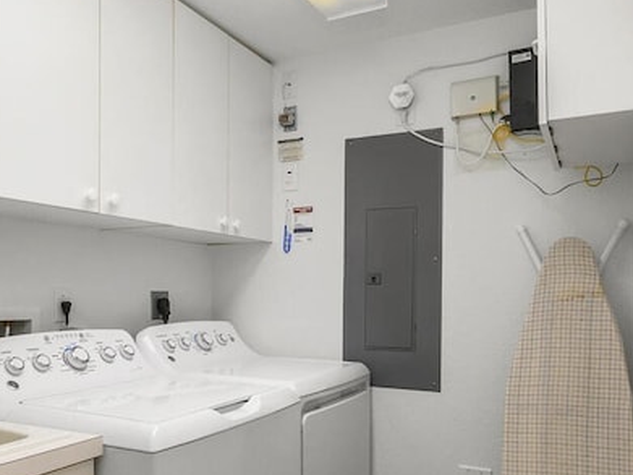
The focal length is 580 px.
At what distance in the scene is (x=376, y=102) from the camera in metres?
2.62

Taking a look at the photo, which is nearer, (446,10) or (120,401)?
(120,401)

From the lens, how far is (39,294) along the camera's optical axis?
6.22 ft

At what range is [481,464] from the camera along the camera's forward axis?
7.59 ft

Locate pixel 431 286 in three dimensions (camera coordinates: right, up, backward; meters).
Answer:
(0.47, -0.21, -2.45)

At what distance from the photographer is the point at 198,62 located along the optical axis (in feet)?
7.32

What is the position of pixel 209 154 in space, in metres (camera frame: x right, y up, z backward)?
(-0.42, 0.32, -2.27)

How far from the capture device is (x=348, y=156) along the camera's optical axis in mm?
2646

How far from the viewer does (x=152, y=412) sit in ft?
4.44

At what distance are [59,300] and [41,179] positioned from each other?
1.99 ft

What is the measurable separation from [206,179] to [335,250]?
70 cm

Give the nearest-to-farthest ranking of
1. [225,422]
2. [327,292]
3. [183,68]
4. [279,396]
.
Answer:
[225,422] → [279,396] → [183,68] → [327,292]

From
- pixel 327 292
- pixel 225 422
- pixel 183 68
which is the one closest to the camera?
pixel 225 422

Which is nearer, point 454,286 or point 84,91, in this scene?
point 84,91

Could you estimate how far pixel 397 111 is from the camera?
2.58 meters

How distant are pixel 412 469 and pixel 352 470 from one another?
12.9 inches

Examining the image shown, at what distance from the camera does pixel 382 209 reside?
2.57 meters

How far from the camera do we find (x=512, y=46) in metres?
2.42

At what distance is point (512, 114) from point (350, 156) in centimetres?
74

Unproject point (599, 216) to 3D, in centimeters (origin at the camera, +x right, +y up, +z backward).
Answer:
(101, 7, -223)

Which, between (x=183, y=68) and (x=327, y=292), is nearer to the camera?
(x=183, y=68)

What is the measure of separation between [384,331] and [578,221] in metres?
0.84

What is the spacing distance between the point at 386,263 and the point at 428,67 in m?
0.83
